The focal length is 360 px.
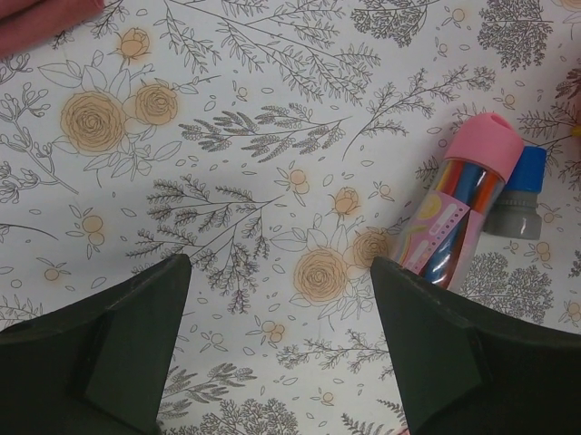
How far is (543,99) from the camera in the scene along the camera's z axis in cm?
26.5

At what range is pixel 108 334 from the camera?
8.3 cm

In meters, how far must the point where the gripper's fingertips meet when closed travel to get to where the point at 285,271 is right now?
0.10

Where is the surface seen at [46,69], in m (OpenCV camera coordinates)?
(-0.148, -0.095, 0.219)

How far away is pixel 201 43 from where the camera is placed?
230 mm

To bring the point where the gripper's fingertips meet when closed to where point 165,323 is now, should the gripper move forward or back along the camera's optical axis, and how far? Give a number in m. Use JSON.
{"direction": "back", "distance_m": 0.027}

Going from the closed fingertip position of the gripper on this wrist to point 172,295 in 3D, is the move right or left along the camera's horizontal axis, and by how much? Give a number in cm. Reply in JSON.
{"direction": "left", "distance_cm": 3.9}

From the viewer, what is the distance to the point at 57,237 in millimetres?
229

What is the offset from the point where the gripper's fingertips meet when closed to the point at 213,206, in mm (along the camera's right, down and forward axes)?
(-46, -28, 91)

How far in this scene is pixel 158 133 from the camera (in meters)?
0.23

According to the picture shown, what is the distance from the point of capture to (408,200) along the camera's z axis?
258mm

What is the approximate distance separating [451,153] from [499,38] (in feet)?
0.34

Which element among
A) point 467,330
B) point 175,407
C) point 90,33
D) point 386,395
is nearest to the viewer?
point 467,330

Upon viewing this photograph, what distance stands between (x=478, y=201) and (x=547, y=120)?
0.11m

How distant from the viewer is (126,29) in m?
0.22

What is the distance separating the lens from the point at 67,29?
0.22m

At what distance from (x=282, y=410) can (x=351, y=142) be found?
20.1 centimetres

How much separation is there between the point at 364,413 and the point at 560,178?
236 millimetres

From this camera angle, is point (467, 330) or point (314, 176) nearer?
point (467, 330)

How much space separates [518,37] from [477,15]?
0.118 feet

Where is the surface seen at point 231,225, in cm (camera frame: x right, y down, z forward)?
(-3.5, 0.3, 24.3)

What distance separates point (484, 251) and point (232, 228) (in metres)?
0.19

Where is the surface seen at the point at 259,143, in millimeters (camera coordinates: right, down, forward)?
(-16, -52, 241)

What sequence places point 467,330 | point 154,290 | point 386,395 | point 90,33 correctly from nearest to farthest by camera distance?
point 467,330, point 154,290, point 90,33, point 386,395

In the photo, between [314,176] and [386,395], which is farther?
[386,395]

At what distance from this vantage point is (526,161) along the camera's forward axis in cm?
24.0
